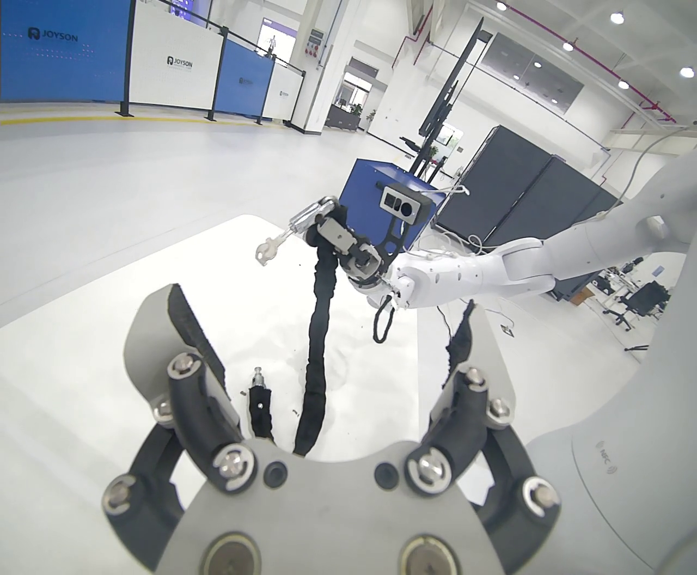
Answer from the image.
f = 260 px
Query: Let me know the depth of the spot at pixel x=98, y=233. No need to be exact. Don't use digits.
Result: One hundred thirty centimetres.
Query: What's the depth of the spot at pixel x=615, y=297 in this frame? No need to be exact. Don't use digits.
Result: Four hundred fifty-nine centimetres.
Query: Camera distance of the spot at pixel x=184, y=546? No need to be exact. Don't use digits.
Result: Five centimetres.
